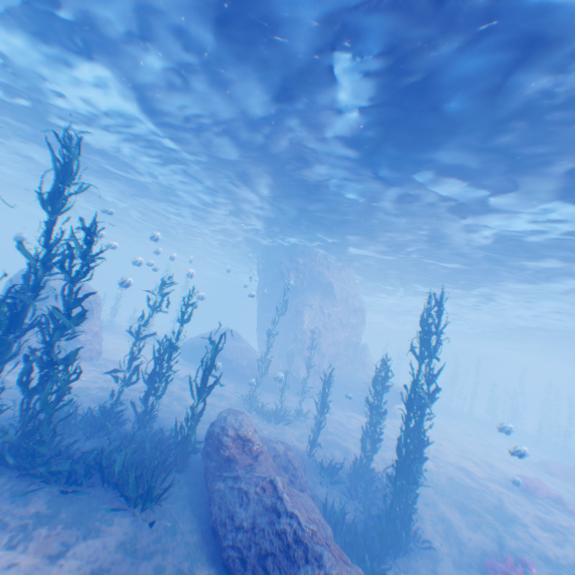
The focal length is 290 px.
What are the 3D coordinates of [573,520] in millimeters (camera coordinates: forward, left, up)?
(13453, -13390, -10910)

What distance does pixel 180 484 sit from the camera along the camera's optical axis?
812cm

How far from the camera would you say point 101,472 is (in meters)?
7.09

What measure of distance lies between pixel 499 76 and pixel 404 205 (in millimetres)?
7475

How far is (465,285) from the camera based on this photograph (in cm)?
2462

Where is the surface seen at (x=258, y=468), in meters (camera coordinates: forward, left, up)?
(8.61, 0.87, -5.42)

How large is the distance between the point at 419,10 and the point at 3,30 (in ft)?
47.7

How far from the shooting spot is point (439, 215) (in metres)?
14.9

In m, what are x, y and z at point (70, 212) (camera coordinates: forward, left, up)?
(40.47, 30.54, 10.56)

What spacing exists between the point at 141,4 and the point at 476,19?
890 cm

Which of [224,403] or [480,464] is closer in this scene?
[224,403]

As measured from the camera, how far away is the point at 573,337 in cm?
3189

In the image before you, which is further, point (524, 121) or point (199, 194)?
point (199, 194)

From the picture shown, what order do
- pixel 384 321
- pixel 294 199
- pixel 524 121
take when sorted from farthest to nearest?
pixel 384 321
pixel 294 199
pixel 524 121

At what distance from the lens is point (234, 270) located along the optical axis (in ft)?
169

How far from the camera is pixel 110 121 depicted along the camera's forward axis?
14.8 meters

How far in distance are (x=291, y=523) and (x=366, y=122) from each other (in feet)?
39.7

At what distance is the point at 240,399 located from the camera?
59.8 feet

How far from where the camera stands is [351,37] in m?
7.59

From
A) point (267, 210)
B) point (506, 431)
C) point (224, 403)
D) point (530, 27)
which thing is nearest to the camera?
point (530, 27)

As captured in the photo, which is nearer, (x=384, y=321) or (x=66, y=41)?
(x=66, y=41)

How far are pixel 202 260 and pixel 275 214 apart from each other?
108 ft

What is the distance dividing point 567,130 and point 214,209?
20.7 metres
